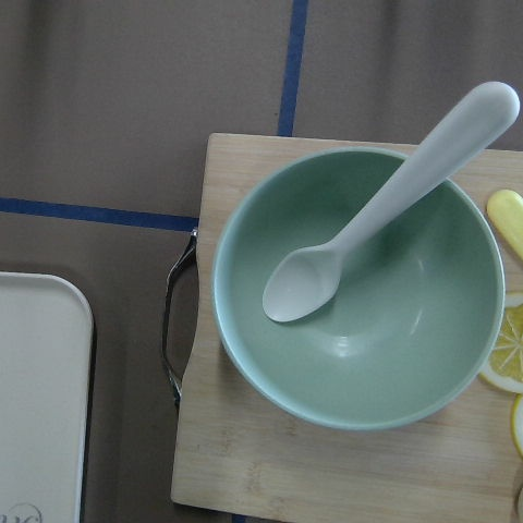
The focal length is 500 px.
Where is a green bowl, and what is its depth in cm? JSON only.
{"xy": [403, 337], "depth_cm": 27.3}
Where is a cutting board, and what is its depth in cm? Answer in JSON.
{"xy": [251, 460], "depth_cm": 31.4}
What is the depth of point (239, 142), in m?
0.32
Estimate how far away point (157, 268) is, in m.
0.34
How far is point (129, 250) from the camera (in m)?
0.34
